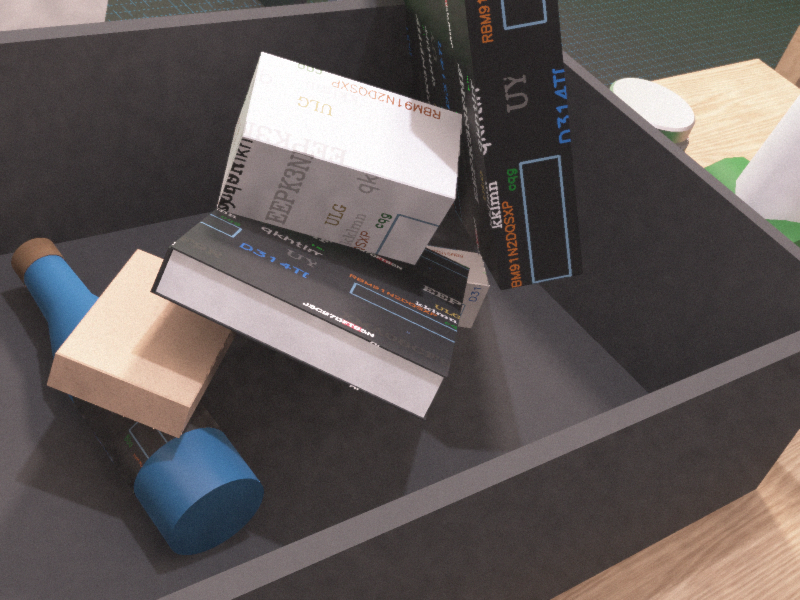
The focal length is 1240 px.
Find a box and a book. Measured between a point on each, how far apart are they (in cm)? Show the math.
Box: pixel (141, 352), depth ≈ 67.9 cm
Book: pixel (323, 303), depth ≈ 66.8 cm
Offset across the image ≈ 10.4 cm
Depth offset = 67.9 - 66.8 = 1.1 cm
Straight-line distance = sqrt(offset across the image^2 + depth offset^2) = sqrt(10.4^2 + 1.1^2) = 10.5 cm
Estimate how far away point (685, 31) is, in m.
3.853
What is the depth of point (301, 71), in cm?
72.4
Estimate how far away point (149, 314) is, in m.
0.712
